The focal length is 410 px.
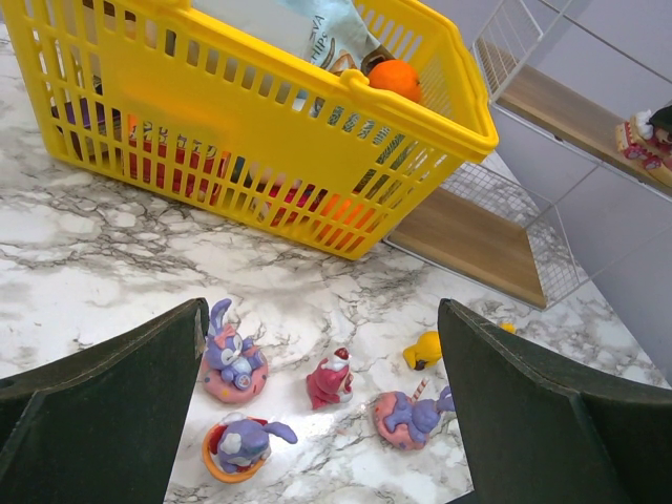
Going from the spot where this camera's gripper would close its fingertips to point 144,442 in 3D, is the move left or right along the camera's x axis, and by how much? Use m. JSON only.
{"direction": "left", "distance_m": 0.043}

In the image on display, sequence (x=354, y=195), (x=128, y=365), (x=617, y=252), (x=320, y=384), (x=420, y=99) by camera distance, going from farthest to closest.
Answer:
1. (x=617, y=252)
2. (x=420, y=99)
3. (x=354, y=195)
4. (x=320, y=384)
5. (x=128, y=365)

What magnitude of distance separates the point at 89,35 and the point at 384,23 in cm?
38.8

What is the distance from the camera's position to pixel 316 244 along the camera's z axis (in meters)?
0.520

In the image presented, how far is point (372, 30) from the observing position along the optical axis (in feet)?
1.893

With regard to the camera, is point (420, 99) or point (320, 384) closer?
point (320, 384)

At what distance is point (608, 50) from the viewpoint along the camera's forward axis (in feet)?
2.645

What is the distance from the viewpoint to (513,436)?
3.40 inches

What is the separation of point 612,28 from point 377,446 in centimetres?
89.7

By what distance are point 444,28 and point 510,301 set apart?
1.365 ft

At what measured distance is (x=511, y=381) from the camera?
87 millimetres

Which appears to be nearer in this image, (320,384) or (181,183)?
(320,384)

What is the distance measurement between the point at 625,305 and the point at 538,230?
213 mm

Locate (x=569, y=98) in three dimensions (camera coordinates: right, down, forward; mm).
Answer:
(317, -218, 558)

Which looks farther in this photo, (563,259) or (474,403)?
(563,259)

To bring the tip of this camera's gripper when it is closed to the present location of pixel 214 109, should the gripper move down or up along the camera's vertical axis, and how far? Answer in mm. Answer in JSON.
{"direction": "up", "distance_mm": 153}

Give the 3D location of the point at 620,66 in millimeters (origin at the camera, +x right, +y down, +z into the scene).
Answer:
(547, -370, 790)

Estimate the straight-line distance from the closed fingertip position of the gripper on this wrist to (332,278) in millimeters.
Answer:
372

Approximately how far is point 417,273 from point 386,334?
0.129 meters

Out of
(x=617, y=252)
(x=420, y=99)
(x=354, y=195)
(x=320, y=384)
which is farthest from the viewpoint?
(x=617, y=252)

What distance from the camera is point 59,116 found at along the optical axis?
40.2 cm

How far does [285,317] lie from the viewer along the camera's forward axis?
0.457 meters

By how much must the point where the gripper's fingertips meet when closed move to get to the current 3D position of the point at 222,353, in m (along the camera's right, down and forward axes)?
(-0.094, 0.064, 0.203)

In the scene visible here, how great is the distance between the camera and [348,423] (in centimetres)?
41.3

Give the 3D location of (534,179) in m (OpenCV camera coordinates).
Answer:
(0.457, -0.181, 0.951)

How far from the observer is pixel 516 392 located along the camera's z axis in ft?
0.278

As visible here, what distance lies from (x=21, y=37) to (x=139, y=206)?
0.181 meters
